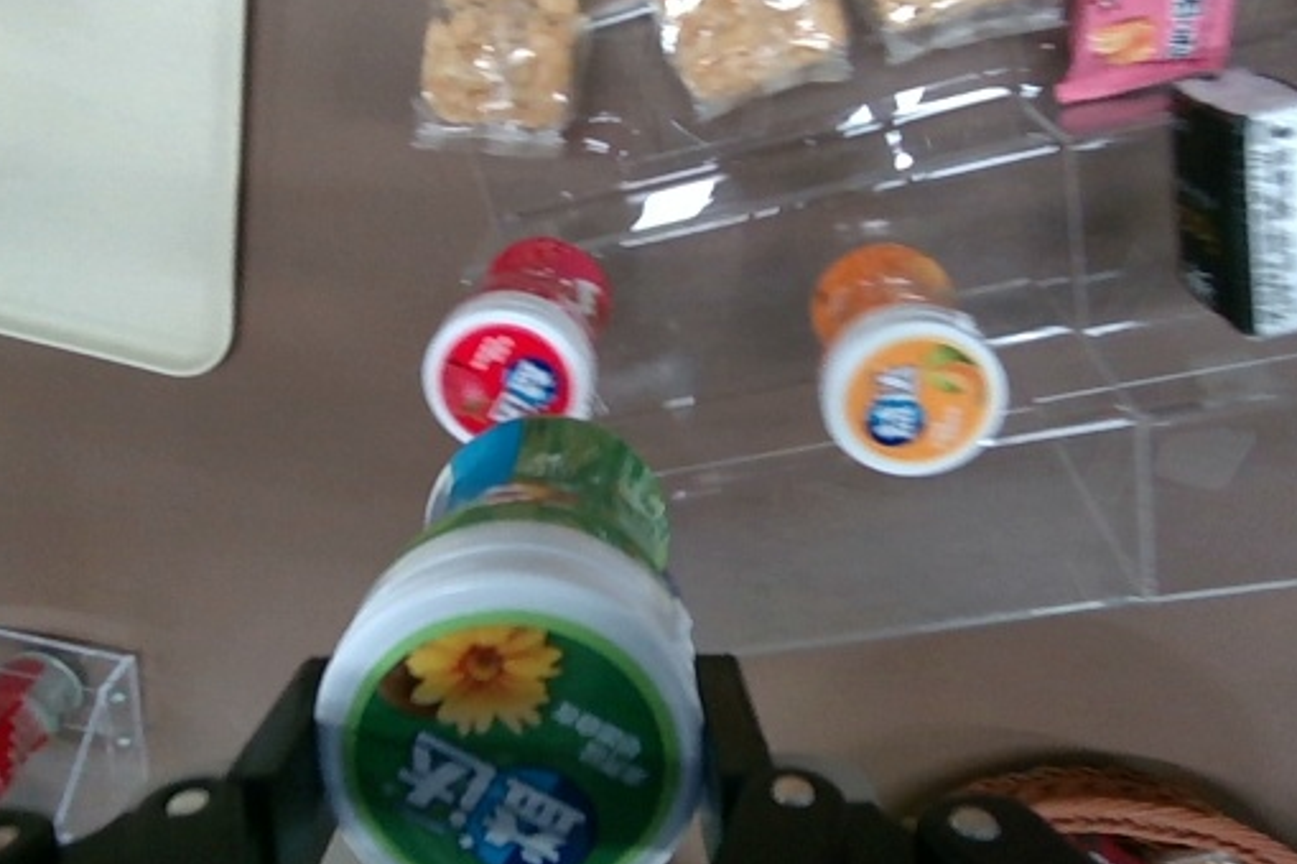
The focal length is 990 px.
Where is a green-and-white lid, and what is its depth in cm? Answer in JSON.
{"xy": [510, 745], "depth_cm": 12.9}
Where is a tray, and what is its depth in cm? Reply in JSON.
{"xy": [67, 202], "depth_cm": 50.6}
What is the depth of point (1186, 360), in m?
0.455
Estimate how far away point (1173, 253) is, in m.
0.436
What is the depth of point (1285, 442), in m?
0.463
